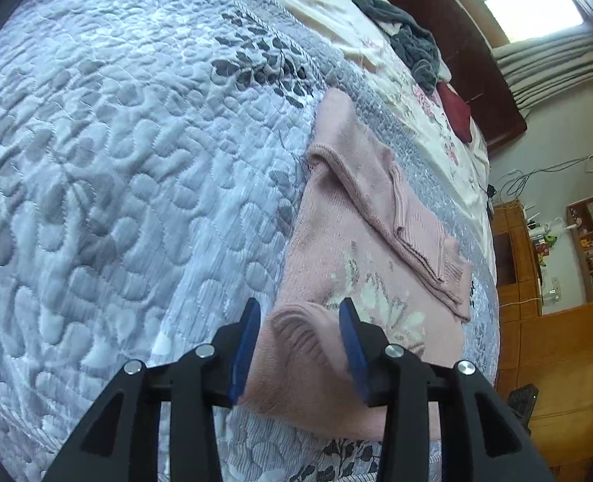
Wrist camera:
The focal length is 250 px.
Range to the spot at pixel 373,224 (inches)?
Approx. 11.8 inches
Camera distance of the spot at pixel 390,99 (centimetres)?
Approx. 48.3 centimetres
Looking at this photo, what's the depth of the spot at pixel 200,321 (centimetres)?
Approx. 13.7 centimetres
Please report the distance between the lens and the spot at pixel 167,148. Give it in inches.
Approx. 5.7 inches
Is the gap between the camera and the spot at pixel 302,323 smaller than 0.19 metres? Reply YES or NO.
YES
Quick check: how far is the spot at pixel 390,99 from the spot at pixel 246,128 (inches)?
Approx. 17.5 inches
